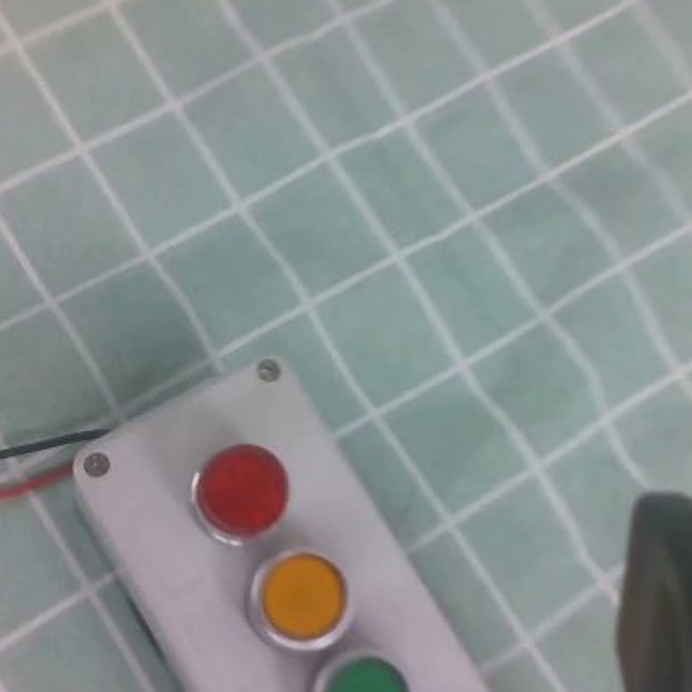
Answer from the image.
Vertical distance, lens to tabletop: 37.9 centimetres
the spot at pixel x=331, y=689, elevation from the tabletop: 7.4 centimetres
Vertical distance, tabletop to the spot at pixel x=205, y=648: 6.3 centimetres
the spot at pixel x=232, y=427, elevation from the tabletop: 6.4 centimetres
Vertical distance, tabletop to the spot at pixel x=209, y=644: 6.3 centimetres
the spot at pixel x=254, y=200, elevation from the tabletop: 0.0 centimetres
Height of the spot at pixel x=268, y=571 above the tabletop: 7.3 centimetres
